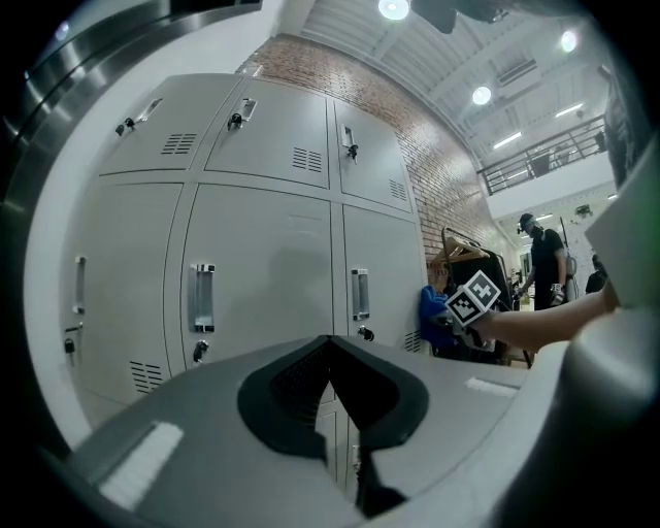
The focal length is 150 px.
[INFO] can see the cloth: Yep
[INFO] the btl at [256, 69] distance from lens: No btl visible
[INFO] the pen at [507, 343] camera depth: Pen not visible
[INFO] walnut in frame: Nope
[INFO] more distant of pixel [447, 143] / pixel [337, 179]: Pixel [447, 143]
